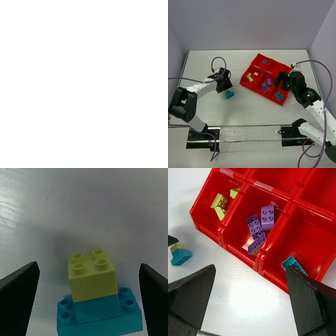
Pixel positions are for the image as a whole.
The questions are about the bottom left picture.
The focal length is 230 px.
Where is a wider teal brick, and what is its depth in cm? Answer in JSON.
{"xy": [99, 329], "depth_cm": 16.7}
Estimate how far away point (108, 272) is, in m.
0.150
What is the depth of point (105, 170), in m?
0.159
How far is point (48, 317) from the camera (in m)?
0.197
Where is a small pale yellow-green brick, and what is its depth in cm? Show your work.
Pixel: (91, 271)
Edge pixels: (68, 279), (114, 270)
Apparent size = sqrt((114 - 68)^2 + (279 - 270)^2) = 47 px
Real size ≈ 3.1 cm
Depth = focal length * real size / apparent size = 230 * 3.1 / 47 = 15.2 cm
